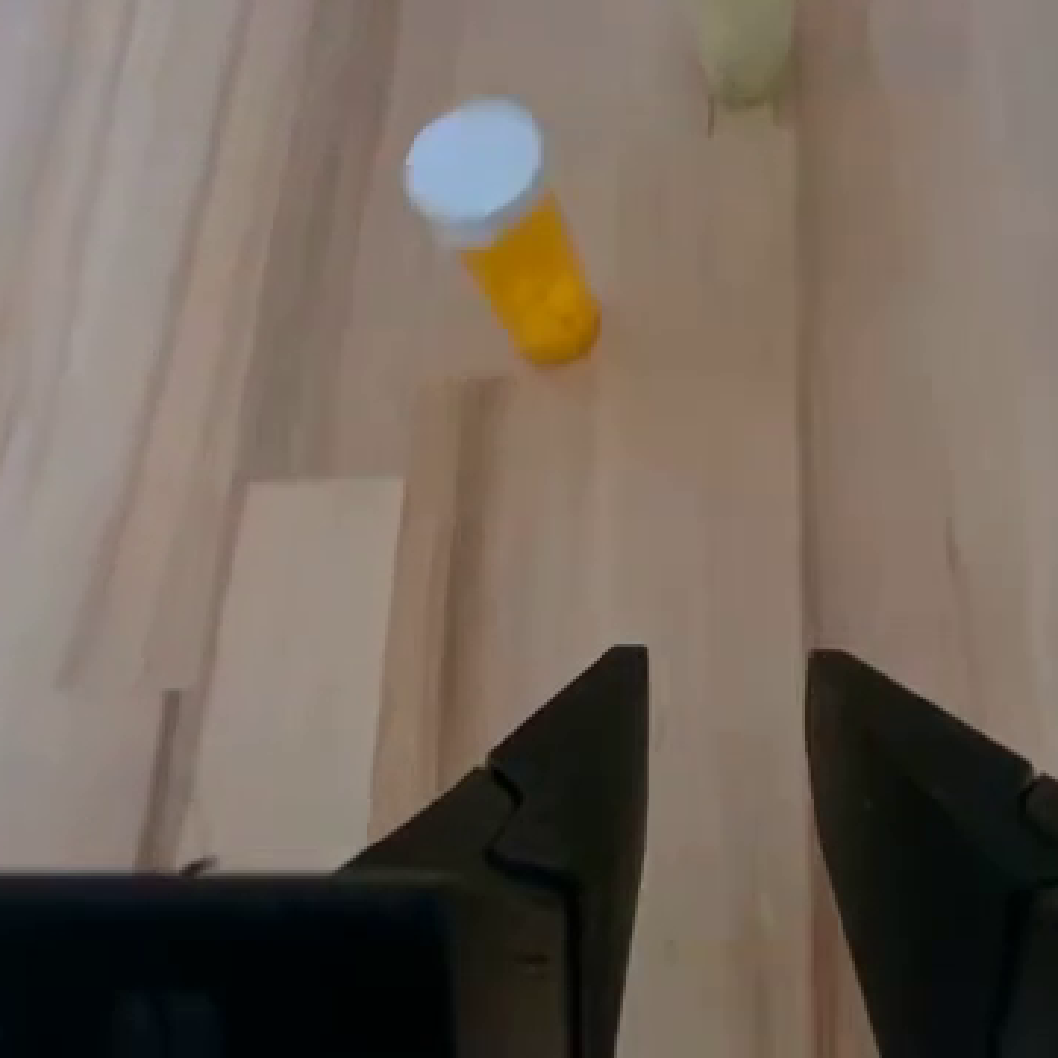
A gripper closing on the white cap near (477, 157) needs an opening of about 27 millimetres.
